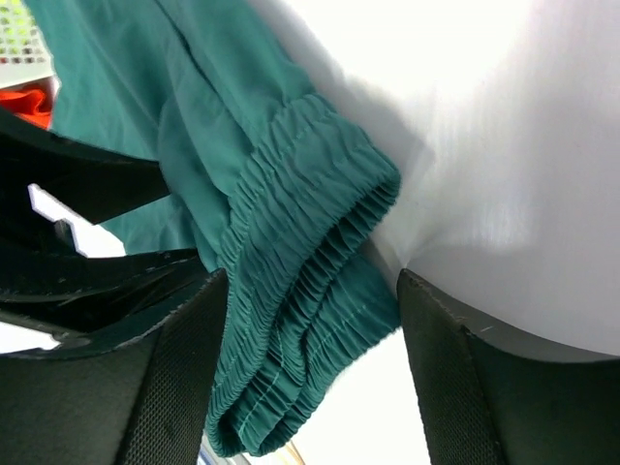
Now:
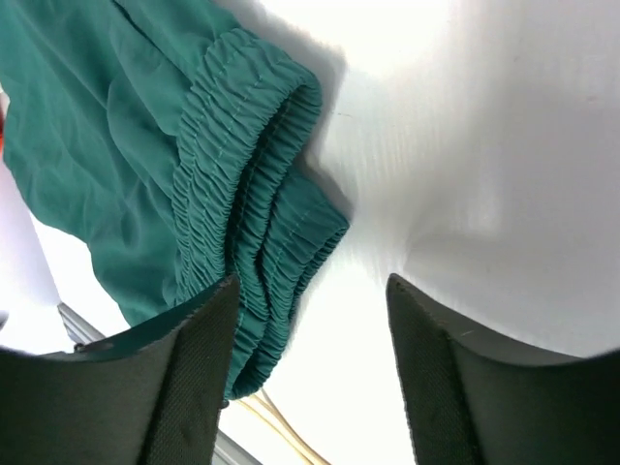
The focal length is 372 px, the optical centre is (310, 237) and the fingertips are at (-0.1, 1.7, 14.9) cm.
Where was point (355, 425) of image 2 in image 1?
out of view
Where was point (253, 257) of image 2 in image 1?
[299, 336]
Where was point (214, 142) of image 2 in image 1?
[273, 224]
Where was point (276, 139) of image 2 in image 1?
[343, 223]
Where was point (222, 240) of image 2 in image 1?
[269, 324]
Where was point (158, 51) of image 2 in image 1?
[218, 99]
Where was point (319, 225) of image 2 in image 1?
[375, 322]
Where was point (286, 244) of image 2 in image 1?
[336, 331]
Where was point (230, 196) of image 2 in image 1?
[284, 286]
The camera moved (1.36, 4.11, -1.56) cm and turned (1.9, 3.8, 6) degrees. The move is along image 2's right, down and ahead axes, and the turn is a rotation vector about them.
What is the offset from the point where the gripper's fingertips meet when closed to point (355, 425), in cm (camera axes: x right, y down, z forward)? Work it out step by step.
In image 1: out of view, so can't triangulate
Estimated depth ~ 22.2 cm
Right of the camera ~ 2.7 cm
Down from the camera ~ 11.4 cm
Offset = (right, down, depth) - fingertips = (2.7, 11.4, 22.2) - (-0.1, 1.7, 14.9) = (2.8, 9.7, 7.3) cm
Between the fingers? no
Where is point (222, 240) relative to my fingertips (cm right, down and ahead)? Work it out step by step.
In image 1: (269, 324)
Lens distortion: small
With the camera's turn undone = (269, 324) rotated by (-1.9, -3.8, -6) degrees = (254, 343)
Parallax in y = 343 - 240 = 103 px
Pixels from centre = 343 - 237 = 106 px
Depth = (focal length * move down - pixels from centre * move ahead) / parallax = (372 * 4.11 - 106 * (-1.56)) / 103 = (1528.92 - (-165.36)) / 103 = 1694.28 / 103 = 16.4 cm
Right of the camera = (x - centre x) * depth / focal length = (222 - 310) * 16.4 / 372 = -3.9 cm
Down from the camera = (y - centre y) * depth / focal length = (240 - 237) * 16.4 / 372 = 0.1 cm
Offset = (right, down, depth) - fingertips = (-3.9, 0.1, 16.4) - (-0.1, 1.7, 14.9) = (-3.8, -1.6, 1.5) cm
Between the fingers? no
